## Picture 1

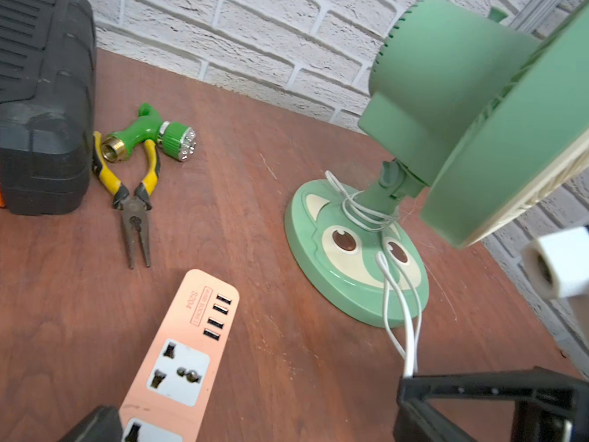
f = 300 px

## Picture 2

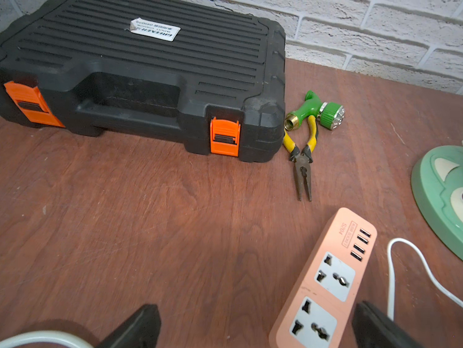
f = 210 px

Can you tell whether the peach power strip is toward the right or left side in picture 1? Left
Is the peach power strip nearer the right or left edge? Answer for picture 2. Right
